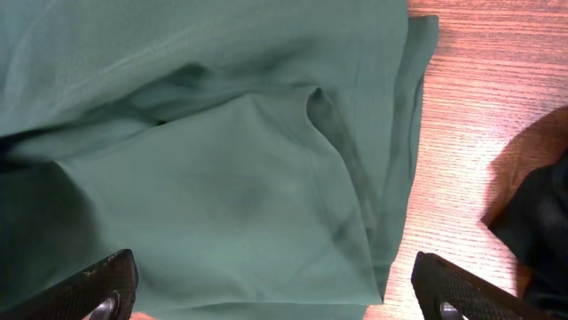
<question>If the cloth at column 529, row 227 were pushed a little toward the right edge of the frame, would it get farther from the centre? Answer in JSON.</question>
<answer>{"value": "yes"}</answer>
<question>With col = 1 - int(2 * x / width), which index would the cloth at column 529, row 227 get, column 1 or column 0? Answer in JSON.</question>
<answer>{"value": "column 0"}</answer>
